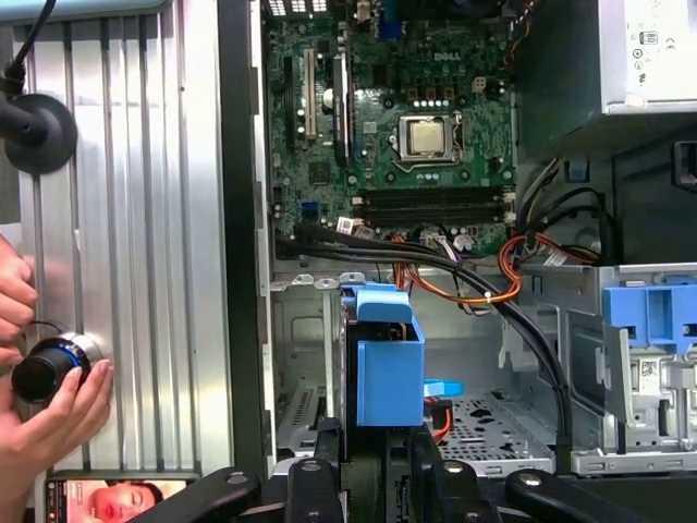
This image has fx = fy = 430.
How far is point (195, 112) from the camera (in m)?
0.450
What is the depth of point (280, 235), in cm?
42.9
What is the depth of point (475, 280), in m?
0.368
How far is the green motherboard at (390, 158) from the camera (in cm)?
43.4
